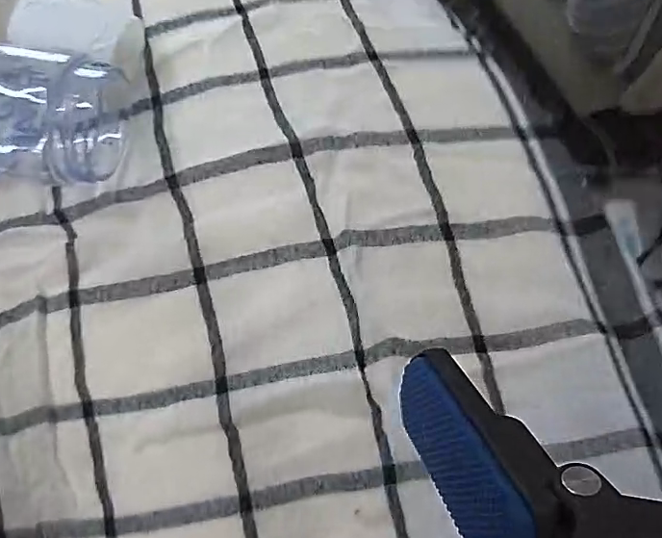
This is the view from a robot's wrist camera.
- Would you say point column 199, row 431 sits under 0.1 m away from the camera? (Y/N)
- N
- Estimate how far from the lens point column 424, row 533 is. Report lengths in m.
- 0.226 m
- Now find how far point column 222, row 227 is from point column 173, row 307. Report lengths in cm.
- 4.4 cm
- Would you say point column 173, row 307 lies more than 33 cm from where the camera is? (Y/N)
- N
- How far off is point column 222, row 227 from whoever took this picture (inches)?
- 10.6 in
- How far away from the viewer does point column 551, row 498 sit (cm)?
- 7.9 cm
